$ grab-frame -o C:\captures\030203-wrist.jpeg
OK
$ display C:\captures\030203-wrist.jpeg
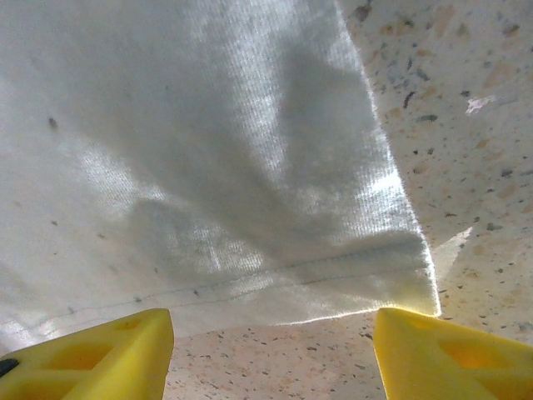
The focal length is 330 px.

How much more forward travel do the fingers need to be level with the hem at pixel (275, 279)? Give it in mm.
9
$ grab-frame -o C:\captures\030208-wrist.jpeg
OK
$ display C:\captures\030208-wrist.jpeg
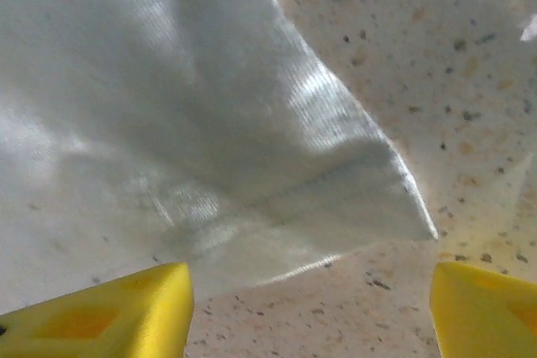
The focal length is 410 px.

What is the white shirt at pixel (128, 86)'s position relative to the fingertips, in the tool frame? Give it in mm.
left 37, up 45 and forward 8
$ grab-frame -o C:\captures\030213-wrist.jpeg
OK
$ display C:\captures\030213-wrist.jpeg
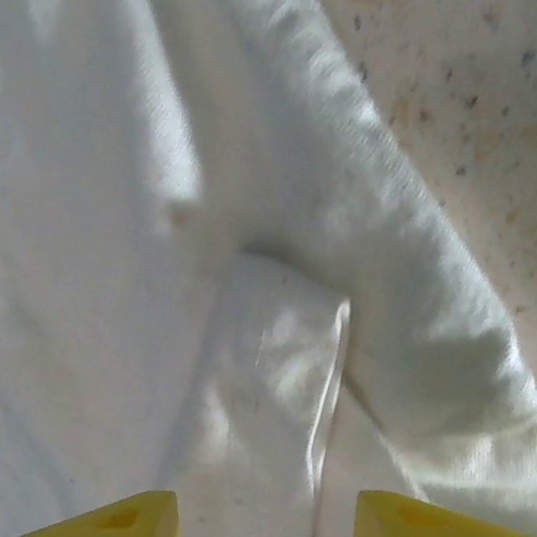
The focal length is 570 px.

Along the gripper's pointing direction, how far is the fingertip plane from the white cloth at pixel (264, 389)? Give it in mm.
38
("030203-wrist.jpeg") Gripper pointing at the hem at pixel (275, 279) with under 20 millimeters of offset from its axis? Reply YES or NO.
YES
